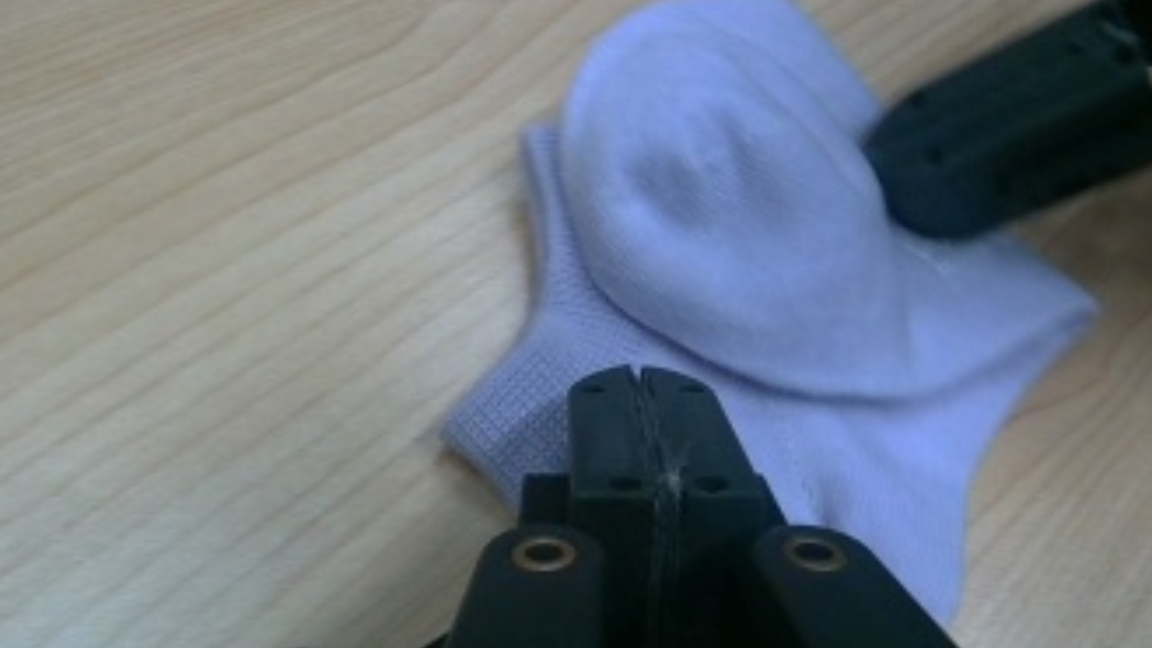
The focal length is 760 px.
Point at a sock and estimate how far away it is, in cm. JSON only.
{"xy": [730, 267], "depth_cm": 10.6}
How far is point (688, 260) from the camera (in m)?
0.106
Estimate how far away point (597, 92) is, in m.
0.108
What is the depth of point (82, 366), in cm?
11.0
